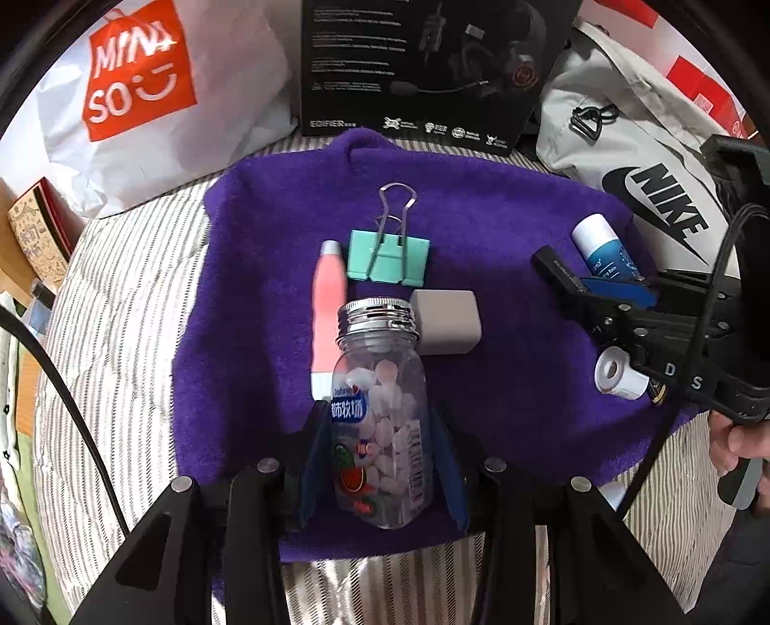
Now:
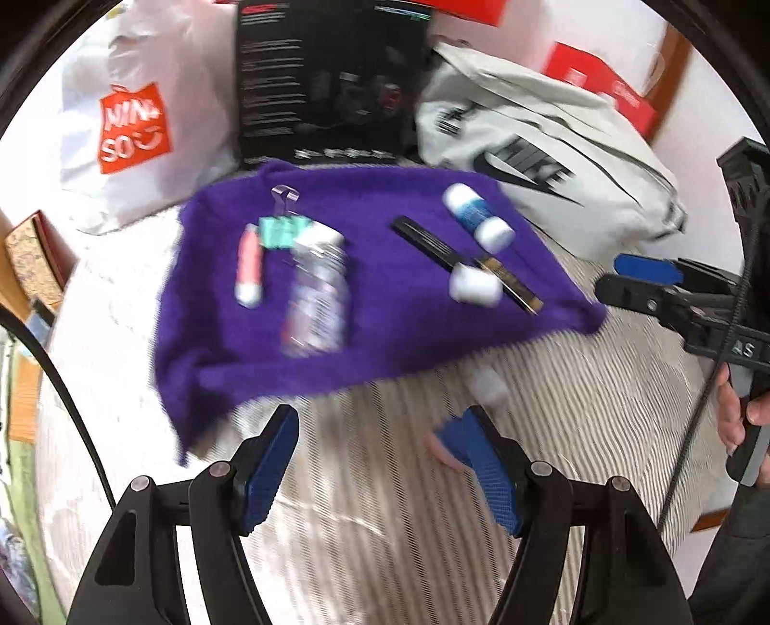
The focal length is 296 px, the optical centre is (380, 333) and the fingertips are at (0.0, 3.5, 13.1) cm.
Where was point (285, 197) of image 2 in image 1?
[395, 199]
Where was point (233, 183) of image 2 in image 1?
[294, 158]
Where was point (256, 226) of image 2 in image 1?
[341, 245]
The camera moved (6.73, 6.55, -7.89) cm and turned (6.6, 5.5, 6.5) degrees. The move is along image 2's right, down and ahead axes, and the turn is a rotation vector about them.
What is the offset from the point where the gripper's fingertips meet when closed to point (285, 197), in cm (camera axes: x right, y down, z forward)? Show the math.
Match in image 1: (395, 199)
Lens distortion: too large to triangulate
Depth ≈ 23.2 cm
Right of the camera ≈ -8.4 cm
Down from the camera ≈ -12.0 cm
From the fingertips = (right, down, depth) - fingertips = (-8.4, -12.0, 23.2) - (0.0, 3.5, 13.1) = (-8.4, -15.5, 10.1) cm
Between the fingers? no
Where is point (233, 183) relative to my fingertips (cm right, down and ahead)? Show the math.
Match in image 1: (294, 158)
Lens distortion: too large to triangulate
Depth ≈ 23.9 cm
Right of the camera ≈ -14.6 cm
Down from the camera ≈ -14.9 cm
From the fingertips = (right, down, depth) - fingertips = (-14.6, -14.9, 23.9) - (0.0, 3.5, 13.1) = (-14.6, -18.4, 10.8) cm
Between the fingers? no
